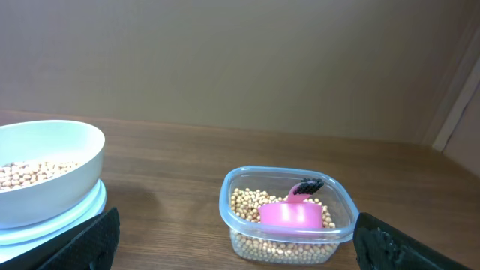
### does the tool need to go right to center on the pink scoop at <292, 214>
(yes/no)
Yes.

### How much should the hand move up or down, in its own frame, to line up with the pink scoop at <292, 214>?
The TCP, moving up or down in gripper coordinates to center on the pink scoop at <292, 214>, needs to go 114 mm down.

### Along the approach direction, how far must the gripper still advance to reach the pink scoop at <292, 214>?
For the fingertips to be even with the pink scoop at <292, 214>, the arm must advance 128 mm.

